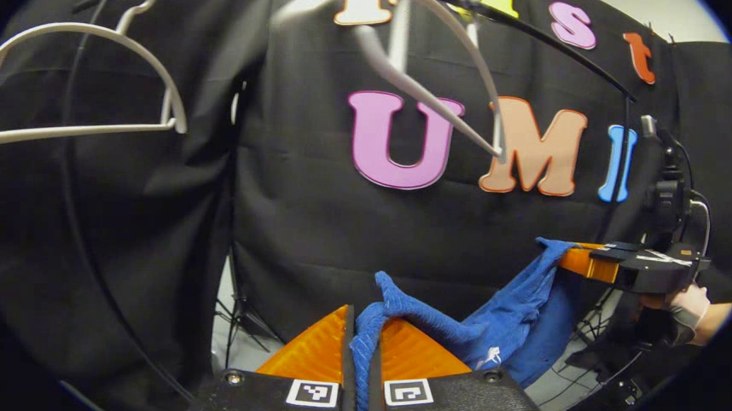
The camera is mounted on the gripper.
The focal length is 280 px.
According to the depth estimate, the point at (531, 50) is 0.56 meters from the camera.
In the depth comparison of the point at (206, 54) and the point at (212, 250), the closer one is the point at (206, 54).
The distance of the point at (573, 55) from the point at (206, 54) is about 0.80 meters.
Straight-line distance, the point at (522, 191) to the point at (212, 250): 0.96 meters.
